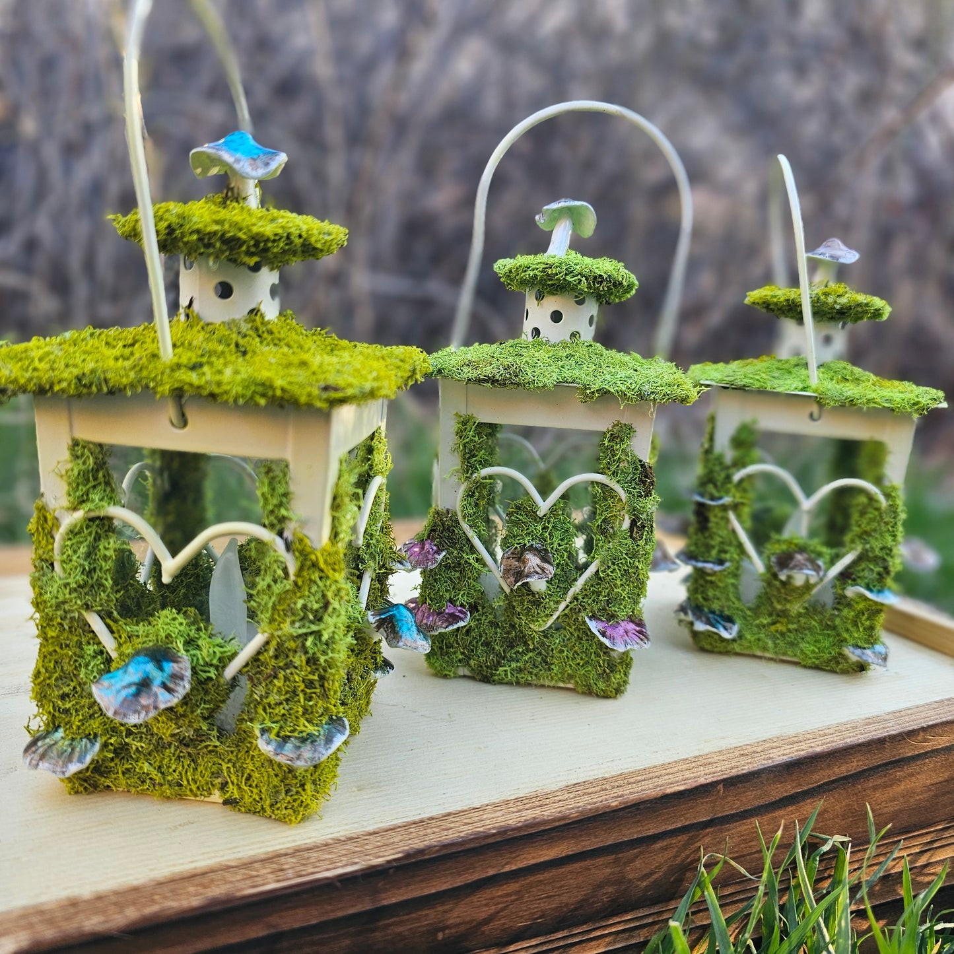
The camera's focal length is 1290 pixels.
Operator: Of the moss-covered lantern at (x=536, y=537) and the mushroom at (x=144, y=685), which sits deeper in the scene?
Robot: The moss-covered lantern.
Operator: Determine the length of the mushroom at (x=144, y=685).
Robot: About 2.3 centimetres.
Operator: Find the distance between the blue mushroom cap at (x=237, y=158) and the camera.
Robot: About 30.8 centimetres.
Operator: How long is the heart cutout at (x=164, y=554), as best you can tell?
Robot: About 5.6 centimetres.
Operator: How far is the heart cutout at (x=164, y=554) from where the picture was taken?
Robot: About 31.0 centimetres.
